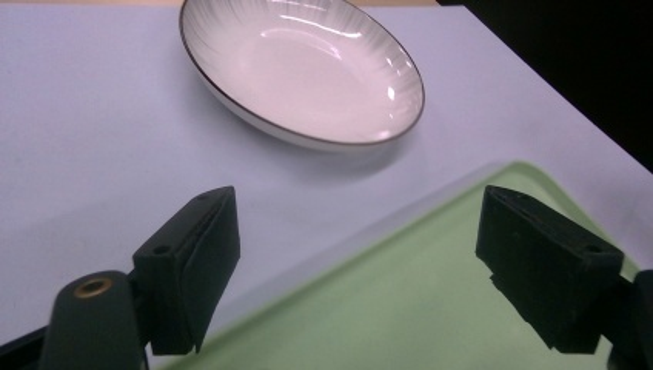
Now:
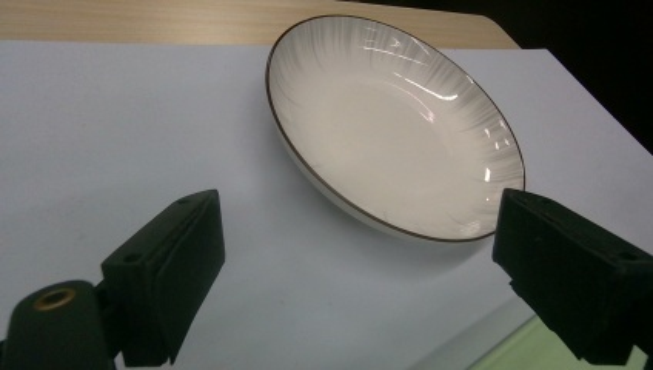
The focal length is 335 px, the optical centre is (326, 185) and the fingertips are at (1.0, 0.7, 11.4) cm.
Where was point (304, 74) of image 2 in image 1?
[221, 25]
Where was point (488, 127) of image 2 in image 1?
[390, 56]
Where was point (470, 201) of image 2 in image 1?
[379, 116]
